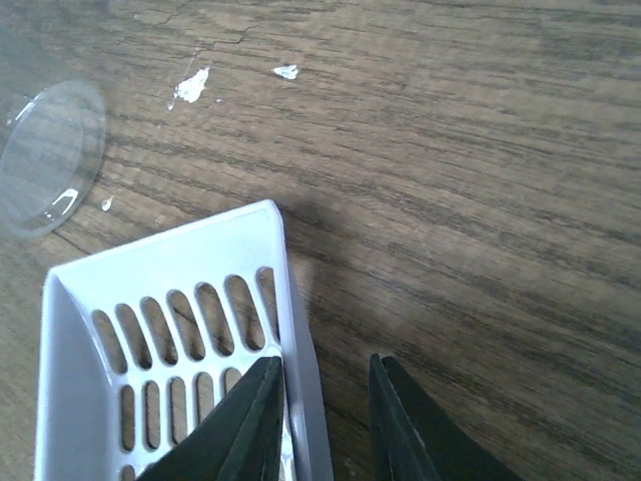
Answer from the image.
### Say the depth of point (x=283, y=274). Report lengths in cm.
9.7 cm

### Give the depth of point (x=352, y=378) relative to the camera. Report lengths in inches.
4.2 in

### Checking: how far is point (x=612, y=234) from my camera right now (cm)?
9.1 cm

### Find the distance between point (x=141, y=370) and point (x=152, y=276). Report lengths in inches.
1.3 in

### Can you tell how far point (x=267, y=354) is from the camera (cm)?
11.4 cm

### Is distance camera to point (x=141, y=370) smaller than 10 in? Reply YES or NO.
YES

